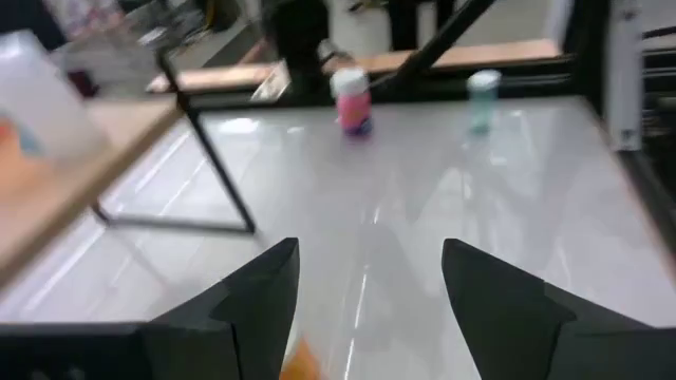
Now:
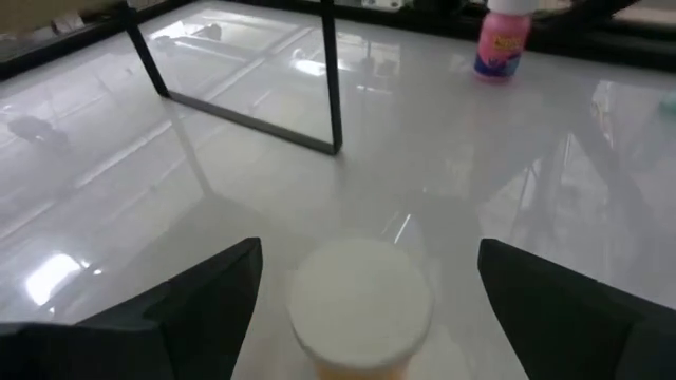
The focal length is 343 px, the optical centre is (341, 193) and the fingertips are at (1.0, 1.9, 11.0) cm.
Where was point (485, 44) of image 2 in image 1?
[343, 118]
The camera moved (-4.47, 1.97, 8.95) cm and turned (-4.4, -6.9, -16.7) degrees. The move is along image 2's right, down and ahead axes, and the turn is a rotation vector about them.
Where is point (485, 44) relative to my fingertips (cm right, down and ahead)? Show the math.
Match in image 1: (343, 118)
Lens distortion: small
Without the rotation = (343, 118) rotated by (4.4, 6.9, 16.7) degrees = (411, 99)
Parallax in x = 411 − 485 = -74 px
Pixels from centre = 411 − 341 = 70 px
Depth = (focal length × move right − pixels from centre × move ahead) ÷ parallax = (343 × (-4.47) − 70 × 8.95) ÷ (-74) = (-1533.21 − 626.5) ÷ (-74) = -2159.71 ÷ (-74) = 29.2 cm
Right of the camera ≈ 12.4 cm
Down from the camera ≈ -12.8 cm
Offset = (right, down, depth) − fingertips = (12.4, -12.8, 29.2) − (1.0, 1.9, 11.0) = (11.4, -14.7, 18.2) cm
Between the fingers? no
